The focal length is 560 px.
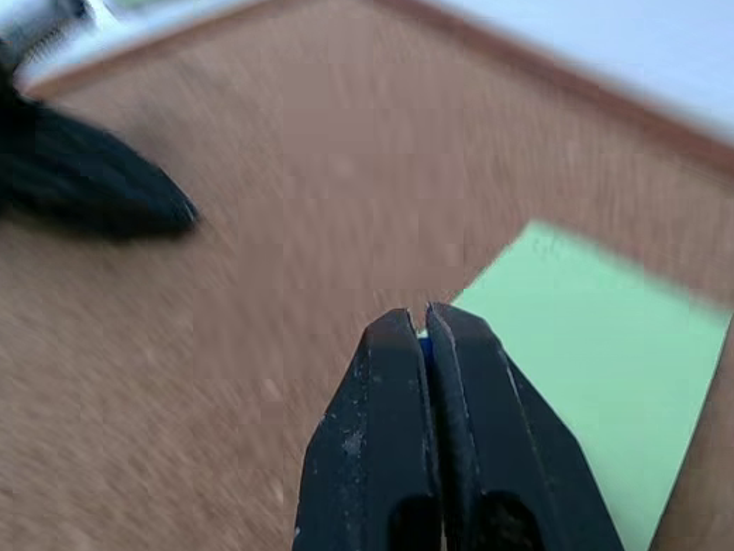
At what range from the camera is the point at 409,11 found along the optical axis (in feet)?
0.87

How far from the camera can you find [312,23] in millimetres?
271

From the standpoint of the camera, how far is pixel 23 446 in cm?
13.1

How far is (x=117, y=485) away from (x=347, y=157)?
122 millimetres

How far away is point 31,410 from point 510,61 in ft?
0.67

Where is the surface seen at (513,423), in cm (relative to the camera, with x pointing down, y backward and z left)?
(1.8, -6.7, -1.7)

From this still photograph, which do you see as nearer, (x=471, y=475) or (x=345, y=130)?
(x=471, y=475)

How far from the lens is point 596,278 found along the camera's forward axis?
145mm

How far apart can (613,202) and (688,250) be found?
2.5 cm

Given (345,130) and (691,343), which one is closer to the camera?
(691,343)

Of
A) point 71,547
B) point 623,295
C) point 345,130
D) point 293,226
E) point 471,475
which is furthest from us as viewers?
point 345,130

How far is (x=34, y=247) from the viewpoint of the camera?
0.585 feet

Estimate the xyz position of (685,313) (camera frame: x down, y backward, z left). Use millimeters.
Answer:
(9, -135, -78)

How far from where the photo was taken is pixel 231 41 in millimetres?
267

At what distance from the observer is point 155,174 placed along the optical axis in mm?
174

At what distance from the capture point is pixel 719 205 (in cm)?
15.9

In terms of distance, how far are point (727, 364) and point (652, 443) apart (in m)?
0.03

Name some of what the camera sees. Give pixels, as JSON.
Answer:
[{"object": "pin", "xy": [421, 336]}]
